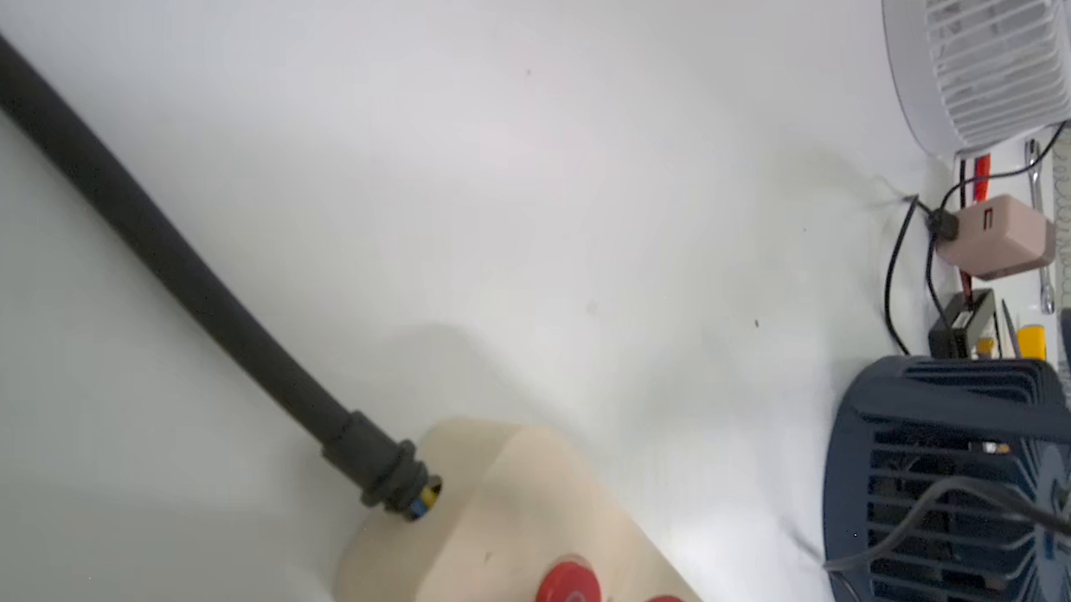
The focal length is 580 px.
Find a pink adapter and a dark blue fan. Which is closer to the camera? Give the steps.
Pink adapter: pixel (990, 233), depth ≈ 32.4 cm
Dark blue fan: pixel (990, 521), depth ≈ 21.3 cm
Compare the depths: 21.3 < 32.4
Closer to the camera: dark blue fan
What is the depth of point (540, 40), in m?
0.149
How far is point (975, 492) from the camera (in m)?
0.213
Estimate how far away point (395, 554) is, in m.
0.102
